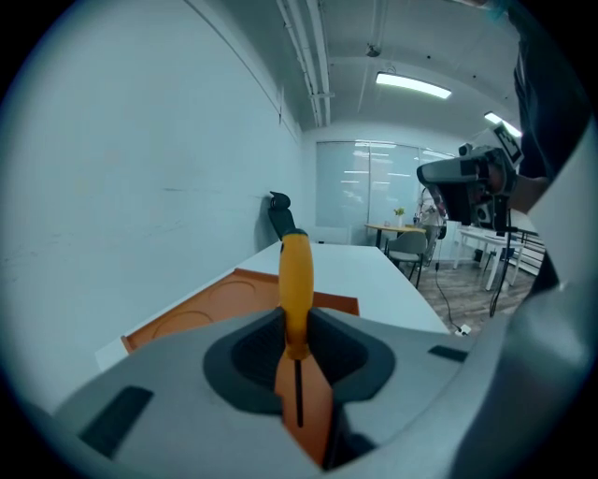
[request] Of the point at (243, 272) and the orange container at pixel (216, 300), which one is farther from the camera?
[reply] point at (243, 272)
[request] If I'm looking through this camera, how far away is the point at (350, 259)? I need it in millimetres.
[reply] 564
[request] Depth estimate for the point at (363, 261), please. I need it in millimetres.
[reply] 537
[request] For this image, determine the depth of the point at (341, 181). I need it in millimetres.
[reply] 2660
